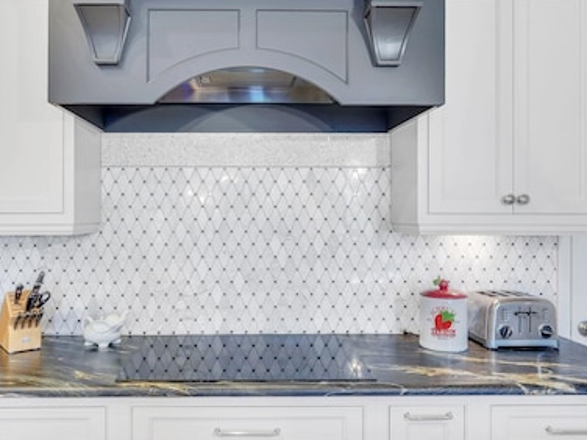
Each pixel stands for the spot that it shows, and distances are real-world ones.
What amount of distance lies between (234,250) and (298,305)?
34 centimetres

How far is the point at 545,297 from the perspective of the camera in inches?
90.4

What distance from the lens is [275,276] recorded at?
217 centimetres

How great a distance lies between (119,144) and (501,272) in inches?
64.9

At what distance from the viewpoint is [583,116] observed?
1.94m

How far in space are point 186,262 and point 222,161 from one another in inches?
17.3

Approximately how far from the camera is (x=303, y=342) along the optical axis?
2067 millimetres

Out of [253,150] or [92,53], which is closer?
[92,53]

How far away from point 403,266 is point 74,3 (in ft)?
5.06

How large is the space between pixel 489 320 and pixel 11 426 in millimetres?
1616

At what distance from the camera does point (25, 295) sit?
1.89m

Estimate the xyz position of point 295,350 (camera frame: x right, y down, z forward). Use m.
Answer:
(0.00, 0.48, 1.96)

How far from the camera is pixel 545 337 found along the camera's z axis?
2001 millimetres

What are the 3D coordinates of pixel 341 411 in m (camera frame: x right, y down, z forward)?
(0.13, 0.56, 1.57)

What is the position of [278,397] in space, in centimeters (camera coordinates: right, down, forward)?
(-5, 51, 154)

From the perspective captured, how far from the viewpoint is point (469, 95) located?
6.26 ft

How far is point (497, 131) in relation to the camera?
192 centimetres

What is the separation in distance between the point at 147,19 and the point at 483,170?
4.05 ft

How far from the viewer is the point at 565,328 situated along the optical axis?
7.60ft

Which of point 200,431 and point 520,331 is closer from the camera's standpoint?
point 200,431

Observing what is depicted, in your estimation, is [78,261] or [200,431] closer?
[200,431]
